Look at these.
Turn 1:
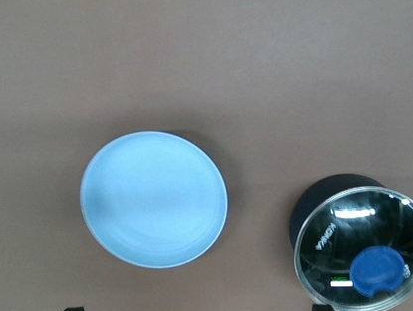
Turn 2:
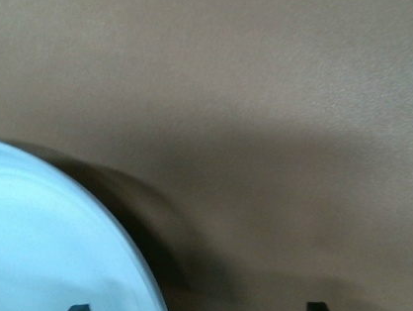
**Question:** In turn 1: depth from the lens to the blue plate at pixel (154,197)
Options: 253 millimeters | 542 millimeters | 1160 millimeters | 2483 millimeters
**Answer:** 542 millimeters

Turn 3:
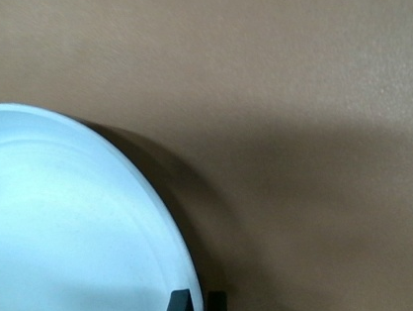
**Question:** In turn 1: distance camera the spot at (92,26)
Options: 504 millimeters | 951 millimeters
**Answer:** 504 millimeters

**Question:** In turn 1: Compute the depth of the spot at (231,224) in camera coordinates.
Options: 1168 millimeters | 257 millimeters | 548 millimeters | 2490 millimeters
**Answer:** 548 millimeters

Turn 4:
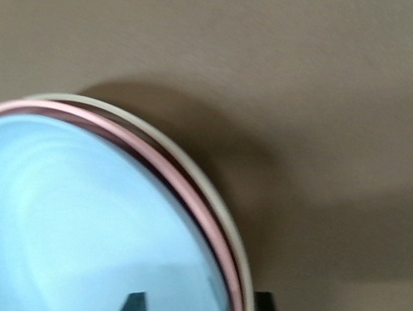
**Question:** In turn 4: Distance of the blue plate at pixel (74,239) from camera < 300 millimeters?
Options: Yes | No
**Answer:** Yes

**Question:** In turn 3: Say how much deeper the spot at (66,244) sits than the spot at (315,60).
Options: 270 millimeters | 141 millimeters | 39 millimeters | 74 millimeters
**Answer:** 39 millimeters

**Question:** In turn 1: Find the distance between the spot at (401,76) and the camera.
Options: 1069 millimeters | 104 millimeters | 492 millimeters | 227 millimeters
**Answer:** 492 millimeters

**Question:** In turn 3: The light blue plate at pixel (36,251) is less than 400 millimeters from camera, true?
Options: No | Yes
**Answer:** Yes

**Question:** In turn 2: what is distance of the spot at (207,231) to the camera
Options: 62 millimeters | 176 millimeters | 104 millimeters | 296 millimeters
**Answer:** 176 millimeters

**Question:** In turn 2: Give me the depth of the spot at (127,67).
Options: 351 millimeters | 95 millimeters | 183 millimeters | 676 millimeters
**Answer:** 183 millimeters

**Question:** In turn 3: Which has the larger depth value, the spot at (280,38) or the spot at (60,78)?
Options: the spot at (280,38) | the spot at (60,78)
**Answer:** the spot at (60,78)

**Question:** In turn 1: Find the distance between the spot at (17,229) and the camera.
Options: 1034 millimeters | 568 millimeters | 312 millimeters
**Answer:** 568 millimeters

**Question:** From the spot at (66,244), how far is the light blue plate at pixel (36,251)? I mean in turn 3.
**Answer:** 18 millimeters

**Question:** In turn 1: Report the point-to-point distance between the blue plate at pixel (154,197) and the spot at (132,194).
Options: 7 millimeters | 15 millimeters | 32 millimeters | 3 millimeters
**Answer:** 32 millimeters

